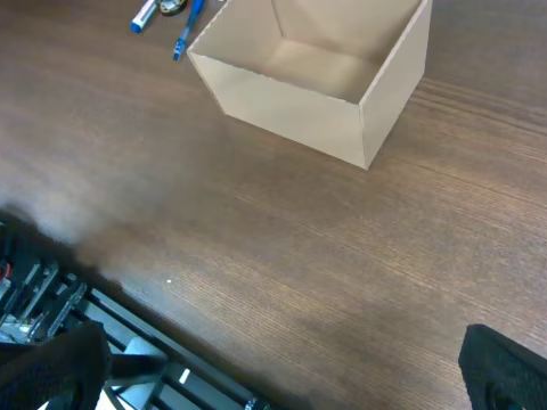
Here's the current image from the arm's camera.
Query: What is the lateral distance, with direction, from the gripper tips to the box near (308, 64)? In centimetres, please.
Result: 2.4 cm right
Query: In the image, to point at the box, up or down for the end effector?
Result: up
Query: How deep is the box relative to the fingertips, in the gripper's pointing direction? In centimetres, please.
Result: 41.2 cm
